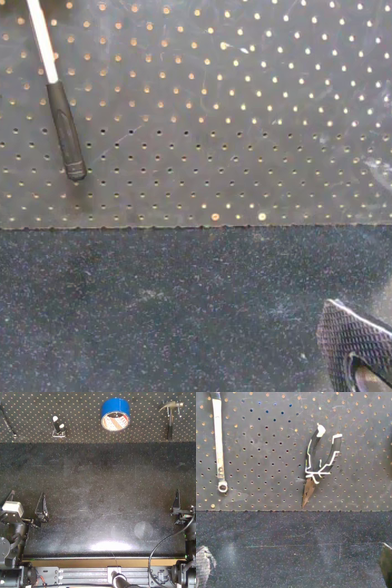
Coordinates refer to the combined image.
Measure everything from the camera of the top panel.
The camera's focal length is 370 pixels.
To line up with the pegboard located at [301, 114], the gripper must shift right.
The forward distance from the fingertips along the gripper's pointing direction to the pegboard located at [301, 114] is 10.8 inches.
